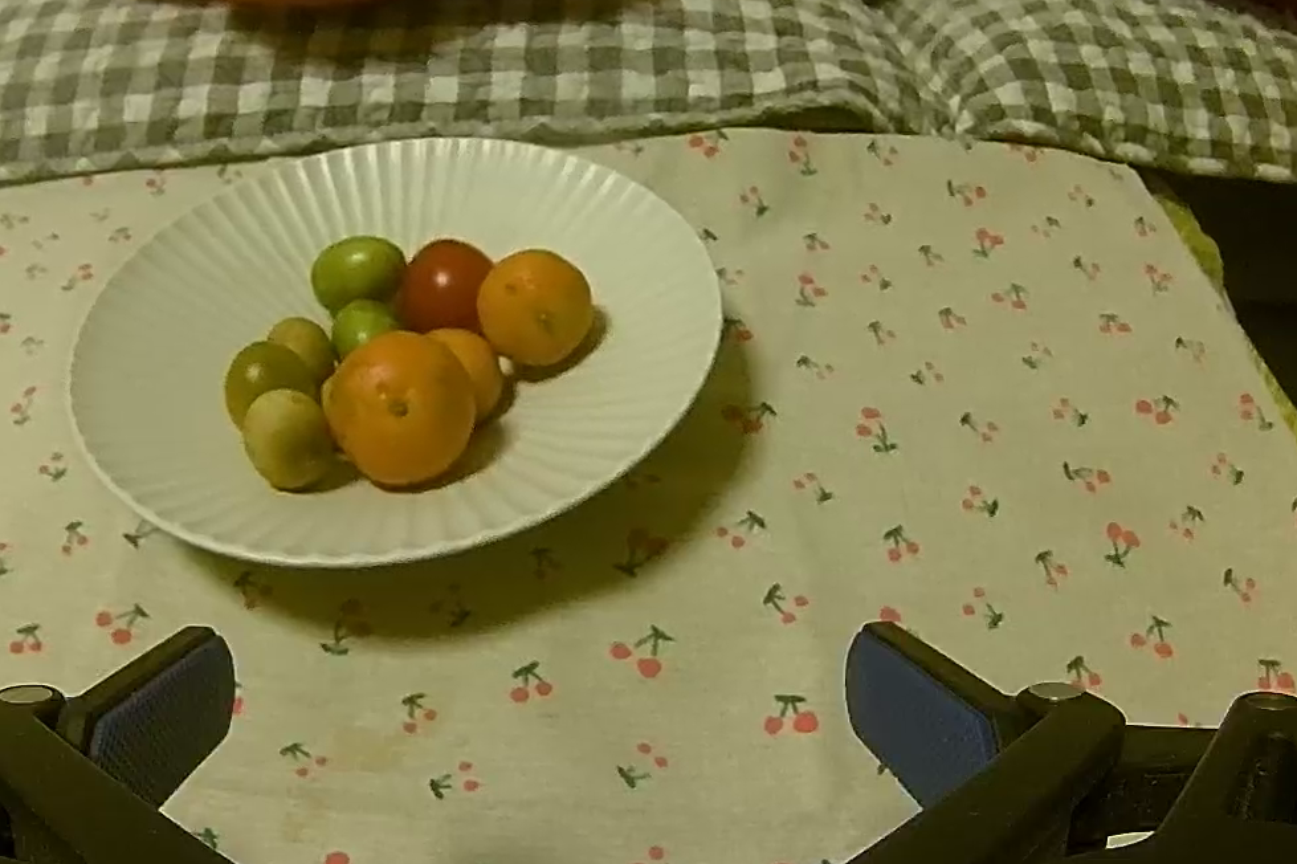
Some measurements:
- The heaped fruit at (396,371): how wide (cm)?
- 4.1 cm.
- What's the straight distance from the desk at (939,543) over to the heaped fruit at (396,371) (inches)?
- 6.5 in.
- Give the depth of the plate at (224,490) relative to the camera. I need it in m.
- 0.270 m.
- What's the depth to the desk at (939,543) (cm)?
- 27.7 cm.
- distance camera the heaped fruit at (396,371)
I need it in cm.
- 26.5 cm.
